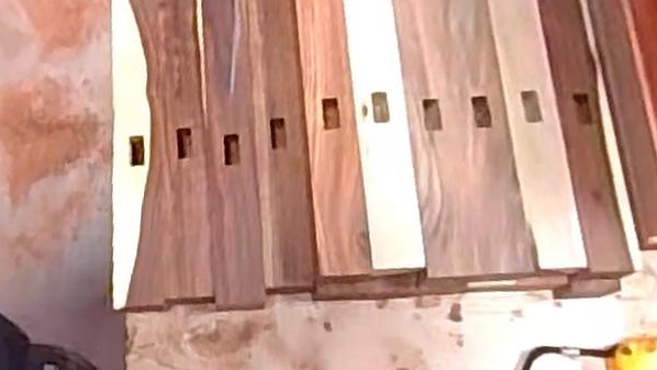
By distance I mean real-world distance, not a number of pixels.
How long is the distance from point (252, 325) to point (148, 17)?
0.211 metres

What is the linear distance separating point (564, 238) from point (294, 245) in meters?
0.152

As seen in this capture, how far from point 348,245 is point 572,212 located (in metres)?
0.131

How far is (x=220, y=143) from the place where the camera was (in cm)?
51.4

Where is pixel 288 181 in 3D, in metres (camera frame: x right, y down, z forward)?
(-0.025, -0.002, 0.513)

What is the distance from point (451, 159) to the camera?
498 mm

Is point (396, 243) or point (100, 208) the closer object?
point (396, 243)

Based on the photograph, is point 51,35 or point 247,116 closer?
point 247,116

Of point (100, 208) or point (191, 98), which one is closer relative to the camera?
point (191, 98)

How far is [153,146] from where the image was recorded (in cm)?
51.4

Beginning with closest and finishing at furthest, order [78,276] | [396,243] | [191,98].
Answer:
[396,243] < [191,98] < [78,276]

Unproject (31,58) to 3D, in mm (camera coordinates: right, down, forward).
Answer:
(-488, -207, 1309)

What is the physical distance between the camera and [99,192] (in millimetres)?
1266

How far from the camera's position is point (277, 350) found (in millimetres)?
517

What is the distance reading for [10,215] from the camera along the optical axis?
123.4 cm

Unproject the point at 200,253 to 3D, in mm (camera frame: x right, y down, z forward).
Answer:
(-78, 41, 502)

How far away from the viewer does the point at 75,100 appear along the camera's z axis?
4.213 feet

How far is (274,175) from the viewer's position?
20.24 inches

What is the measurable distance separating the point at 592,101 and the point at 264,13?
0.210 metres

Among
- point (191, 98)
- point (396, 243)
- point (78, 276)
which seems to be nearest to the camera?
point (396, 243)

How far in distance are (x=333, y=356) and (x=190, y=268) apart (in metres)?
0.103

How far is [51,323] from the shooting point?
1.179m

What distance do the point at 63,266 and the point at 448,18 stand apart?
879 mm
